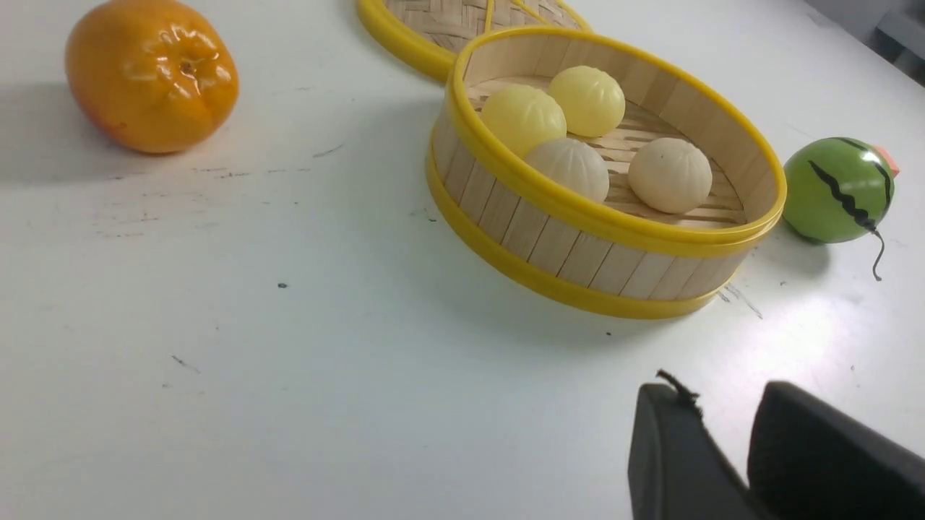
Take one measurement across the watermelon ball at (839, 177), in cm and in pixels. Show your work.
Actual size ≈ 7.4 cm
Edge pixels: (838, 242), (840, 137)
Apparent size = sqrt((840 - 838)^2 + (242 - 137)^2) = 105 px
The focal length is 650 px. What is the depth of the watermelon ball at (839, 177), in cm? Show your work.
Depth = focal length * actual size / apparent size = 650 * 7.4 / 105 = 45.8 cm
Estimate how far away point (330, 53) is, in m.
0.491
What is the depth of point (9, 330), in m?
0.266
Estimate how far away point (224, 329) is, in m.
0.295
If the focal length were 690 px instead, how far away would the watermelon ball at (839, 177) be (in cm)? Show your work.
Depth = focal length * actual size / apparent size = 690 * 7.4 / 105 = 48.6 cm
